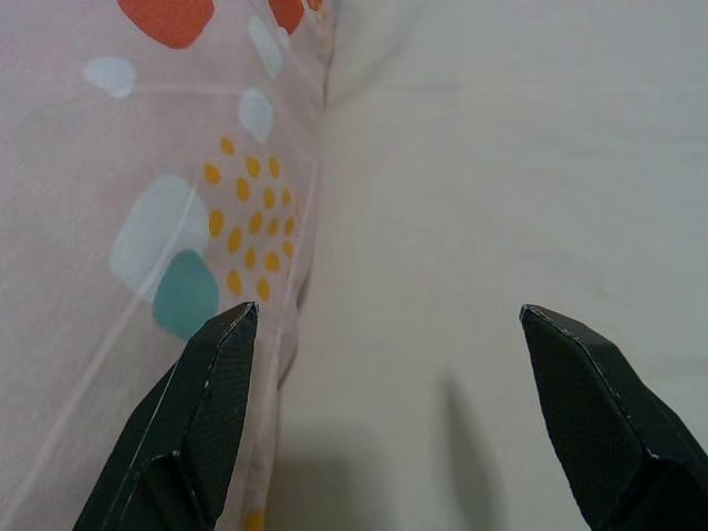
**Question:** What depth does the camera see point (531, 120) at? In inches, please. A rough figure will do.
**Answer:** Maybe 10 inches.

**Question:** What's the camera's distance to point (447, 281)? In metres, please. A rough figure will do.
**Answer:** Somewhere near 0.21 metres.

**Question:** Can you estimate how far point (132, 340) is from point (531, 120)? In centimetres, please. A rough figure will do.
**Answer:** Looks like 25 centimetres.

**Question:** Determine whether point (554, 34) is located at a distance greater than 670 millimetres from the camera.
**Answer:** Nope

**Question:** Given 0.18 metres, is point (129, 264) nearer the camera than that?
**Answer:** Yep

